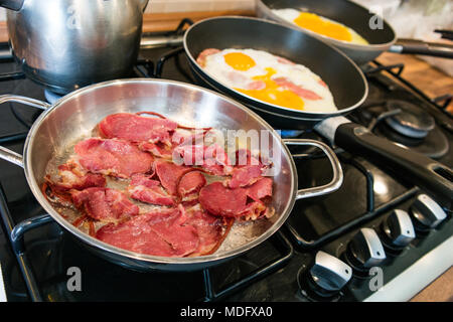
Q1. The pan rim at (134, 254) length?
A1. Roughly 232 mm.

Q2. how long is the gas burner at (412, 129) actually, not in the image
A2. Roughly 108 mm.

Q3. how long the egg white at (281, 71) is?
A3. Roughly 187 mm.

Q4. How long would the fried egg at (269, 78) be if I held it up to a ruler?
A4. Roughly 200 mm.

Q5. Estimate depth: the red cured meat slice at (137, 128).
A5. Roughly 552 mm.

